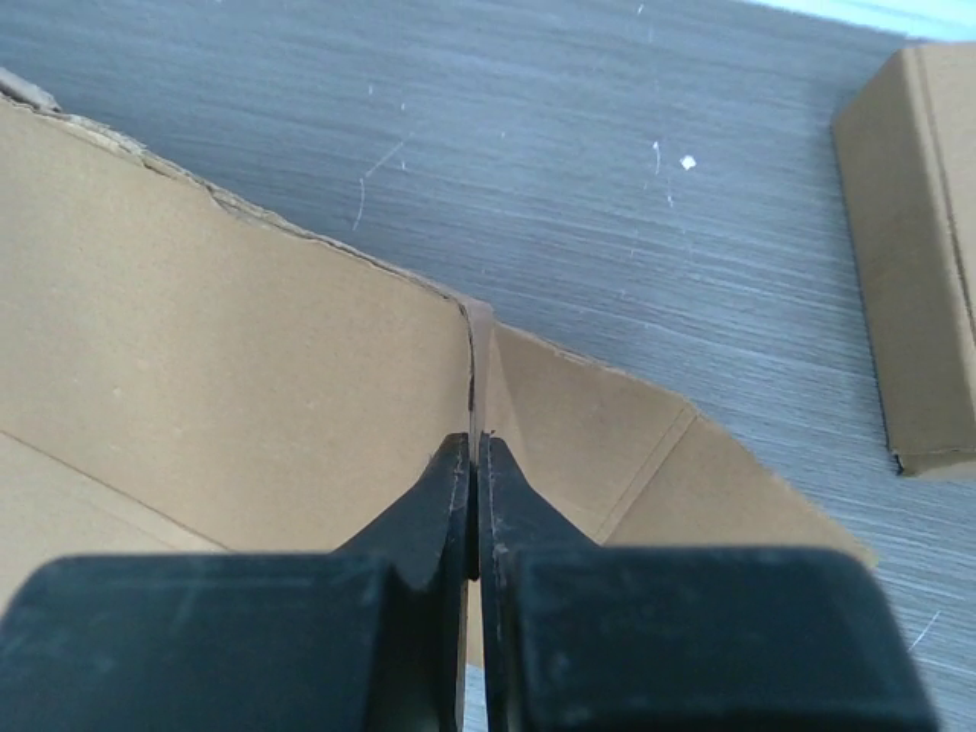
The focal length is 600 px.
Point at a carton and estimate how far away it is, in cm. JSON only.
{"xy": [923, 261], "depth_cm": 25.9}
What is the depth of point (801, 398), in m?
0.30
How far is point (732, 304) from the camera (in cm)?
30.8
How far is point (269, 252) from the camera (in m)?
0.22
